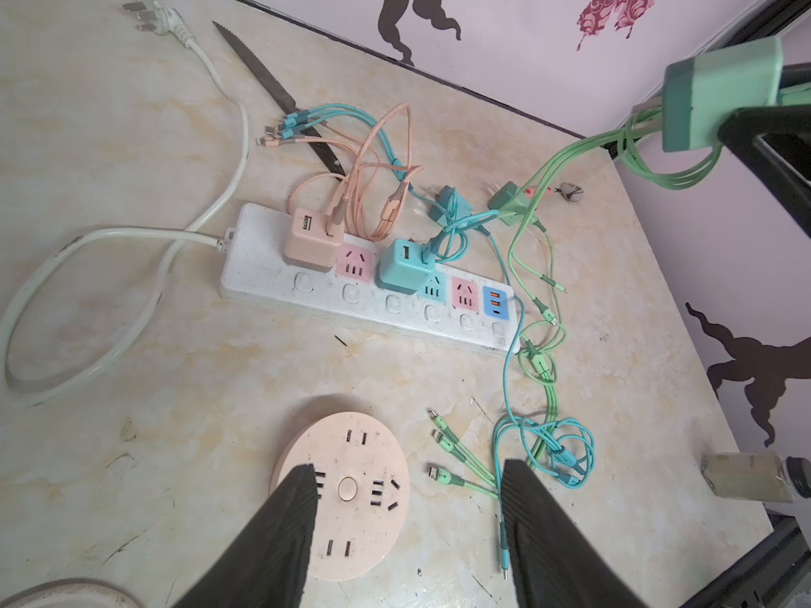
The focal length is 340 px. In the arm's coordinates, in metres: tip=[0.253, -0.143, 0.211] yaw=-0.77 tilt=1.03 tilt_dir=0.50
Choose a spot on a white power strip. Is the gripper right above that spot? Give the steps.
White power strip: at (261, 273)
Where the gripper would land: (286, 485)
Error right in the picture: about -0.047 m
Error up in the picture: about 0.141 m
Picture right, in the arm's axes = (cos(yaw), sin(yaw)) = (cos(-0.77), sin(-0.77)) = (0.718, -0.696)
Picture up, in the arm's axes = (-sin(yaw), cos(yaw)) = (0.696, 0.718)
Move = error right * picture right + error up * picture up = -0.047 * (0.718, -0.696) + 0.141 * (0.696, 0.718) = (0.064, 0.134) m
New position = tip + move = (0.253, -0.143) + (0.064, 0.134) = (0.317, -0.009) m
Length of the move = sqrt(0.064^2 + 0.134^2) = 0.148 m
Lined up (within 0.02 m)? 0.148 >= 0.02, so no
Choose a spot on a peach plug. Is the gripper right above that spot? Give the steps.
Peach plug: at (307, 238)
Where the gripper would land: (286, 485)
Error right in the picture: about -0.021 m, ignoring height (the point only appears right of the landing spot because of the viewpoint)
Error up in the picture: about 0.152 m
Picture right, in the arm's axes = (cos(yaw), sin(yaw)) = (cos(-0.77), sin(-0.77)) = (0.718, -0.696)
Picture up, in the arm's axes = (-sin(yaw), cos(yaw)) = (0.696, 0.718)
Move = error right * picture right + error up * picture up = -0.021 * (0.718, -0.696) + 0.152 * (0.696, 0.718) = (0.091, 0.124) m
New position = tip + move = (0.253, -0.143) + (0.091, 0.124) = (0.344, -0.019) m
Length of the move = sqrt(0.091^2 + 0.124^2) = 0.154 m
Lined up (within 0.02 m)? 0.154 >= 0.02, so no
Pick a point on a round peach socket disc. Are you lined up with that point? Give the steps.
Round peach socket disc: at (343, 494)
Where the gripper would land: (286, 485)
Error right in the picture: about 0.037 m
Error up in the picture: about -0.006 m
Picture right, in the arm's axes = (cos(yaw), sin(yaw)) = (cos(-0.77), sin(-0.77)) = (0.718, -0.696)
Picture up, in the arm's axes = (-sin(yaw), cos(yaw)) = (0.696, 0.718)
Move = error right * picture right + error up * picture up = 0.037 * (0.718, -0.696) + (-0.006) * (0.696, 0.718) = (0.022, -0.030) m
New position = tip + move = (0.253, -0.143) + (0.022, -0.030) = (0.275, -0.173) m
Length of the move = sqrt(0.022^2 + (-0.030)^2) = 0.037 m
Lined up (within 0.02 m)? 0.037 >= 0.02, so no
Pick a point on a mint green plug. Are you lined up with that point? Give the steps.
Mint green plug: at (720, 93)
Where the gripper would land: (286, 485)
Error right in the picture: about 0.145 m
Error up in the picture: about 0.163 m
Picture right, in the arm's axes = (cos(yaw), sin(yaw)) = (cos(-0.77), sin(-0.77)) = (0.718, -0.696)
Picture up, in the arm's axes = (-sin(yaw), cos(yaw)) = (0.696, 0.718)
Move = error right * picture right + error up * picture up = 0.145 * (0.718, -0.696) + 0.163 * (0.696, 0.718) = (0.218, 0.016) m
New position = tip + move = (0.253, -0.143) + (0.218, 0.016) = (0.471, -0.127) m
Length of the move = sqrt(0.218^2 + 0.016^2) = 0.219 m
Lined up (within 0.02 m)? 0.219 >= 0.02, so no
